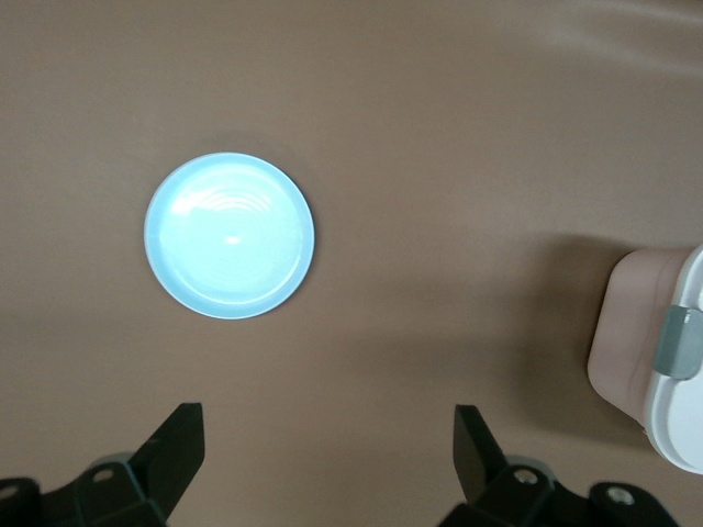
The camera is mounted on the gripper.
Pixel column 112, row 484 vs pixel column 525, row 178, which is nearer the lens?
pixel column 112, row 484
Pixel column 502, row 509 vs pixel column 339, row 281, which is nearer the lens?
pixel column 502, row 509
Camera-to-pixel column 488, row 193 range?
51.6 cm
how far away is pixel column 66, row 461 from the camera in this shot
49.5 cm
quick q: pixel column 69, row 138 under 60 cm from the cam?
yes
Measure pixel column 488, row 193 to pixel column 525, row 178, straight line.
5.1 cm
